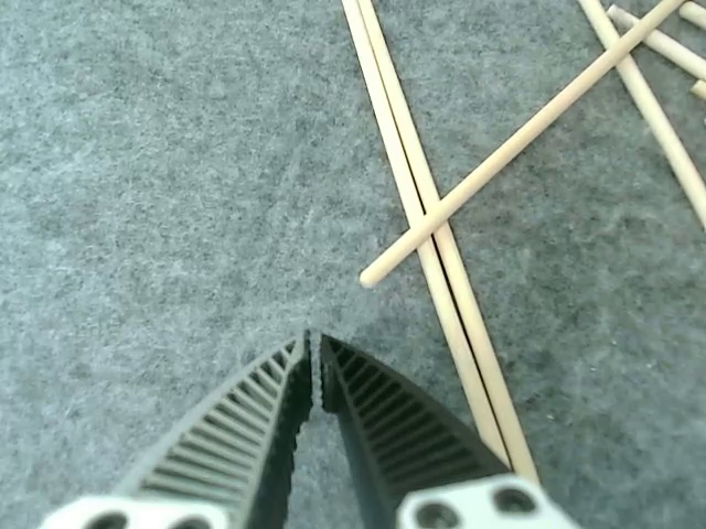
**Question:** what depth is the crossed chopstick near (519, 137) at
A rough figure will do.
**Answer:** roughly 169 mm

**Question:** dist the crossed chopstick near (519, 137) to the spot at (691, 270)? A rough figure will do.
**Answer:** roughly 69 mm

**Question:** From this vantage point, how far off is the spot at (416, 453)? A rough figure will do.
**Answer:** roughly 86 mm

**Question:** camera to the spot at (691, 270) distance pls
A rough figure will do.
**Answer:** roughly 159 mm

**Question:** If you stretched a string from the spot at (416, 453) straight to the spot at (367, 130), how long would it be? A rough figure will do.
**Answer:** roughly 115 mm

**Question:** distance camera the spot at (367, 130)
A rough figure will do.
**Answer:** roughly 170 mm

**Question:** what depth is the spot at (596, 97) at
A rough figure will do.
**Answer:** roughly 175 mm

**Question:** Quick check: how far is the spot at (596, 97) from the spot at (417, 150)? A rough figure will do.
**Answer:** roughly 68 mm

